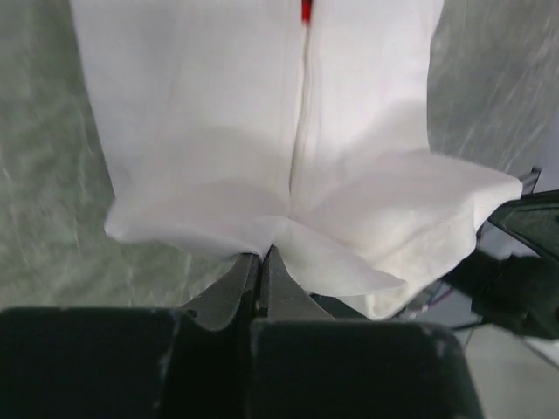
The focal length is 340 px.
Find the distance between the spot at (503, 105) and the camera.
[1] 0.230 m
[2] 0.398 m
2
Q: distance between the spot at (35, 246) and the spot at (126, 215)?
[1] 0.020 m
[2] 0.044 m
2
I'd like to know which is nearer the camera: the spot at (35, 246) or the spot at (345, 166).
[1] the spot at (345, 166)
[2] the spot at (35, 246)
2
Report the point-to-point distance between the spot at (503, 105) and the spot at (459, 27).
[1] 0.101 m
[2] 0.040 m
[3] 0.161 m
[4] 0.064 m
3
From the spot at (165, 49), how far is the spot at (371, 161)?
[1] 0.169 m
[2] 0.063 m
[3] 0.103 m
1
